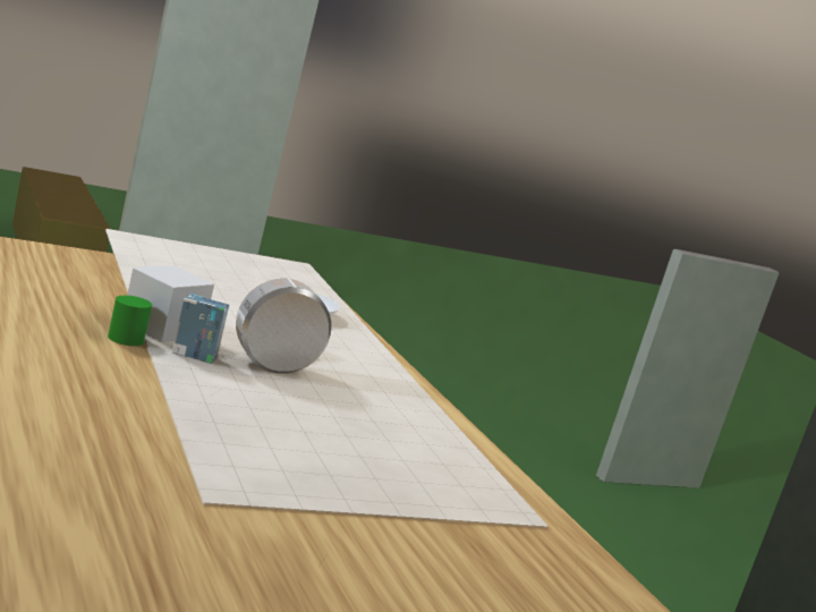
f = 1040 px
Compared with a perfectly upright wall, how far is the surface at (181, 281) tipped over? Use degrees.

88

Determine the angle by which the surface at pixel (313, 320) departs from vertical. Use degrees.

0

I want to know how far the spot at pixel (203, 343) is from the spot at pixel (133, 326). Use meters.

0.064

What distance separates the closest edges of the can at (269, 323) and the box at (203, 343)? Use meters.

0.010

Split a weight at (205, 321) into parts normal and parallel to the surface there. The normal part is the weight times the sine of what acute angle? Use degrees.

0

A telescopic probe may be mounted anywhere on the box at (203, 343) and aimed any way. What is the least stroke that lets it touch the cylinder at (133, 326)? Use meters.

0.029

